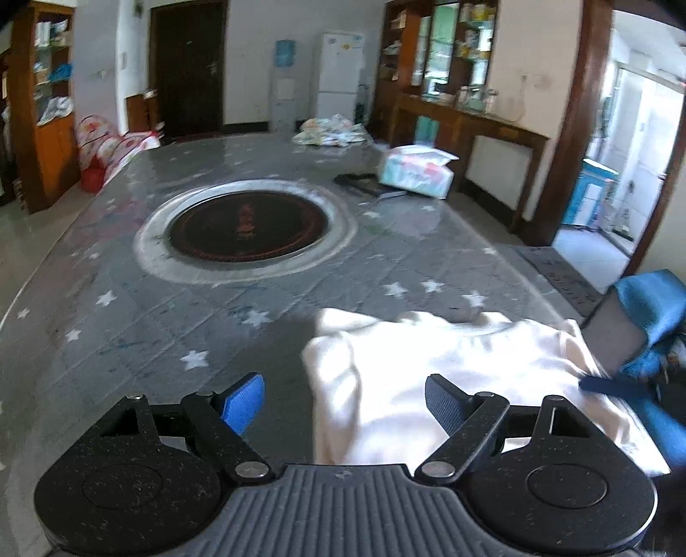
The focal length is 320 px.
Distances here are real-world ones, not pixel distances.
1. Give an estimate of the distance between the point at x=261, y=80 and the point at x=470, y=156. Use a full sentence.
The point at x=261, y=80 and the point at x=470, y=156 sit about 9.4 ft from each other.
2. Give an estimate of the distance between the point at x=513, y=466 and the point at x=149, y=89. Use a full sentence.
The point at x=513, y=466 and the point at x=149, y=89 sit about 15.3 ft from each other.
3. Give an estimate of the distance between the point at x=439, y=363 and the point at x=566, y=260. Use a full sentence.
The point at x=439, y=363 and the point at x=566, y=260 sit about 7.5 ft from each other.
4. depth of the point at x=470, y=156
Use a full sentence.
In this image, the depth of the point at x=470, y=156 is roughly 7.9 ft.
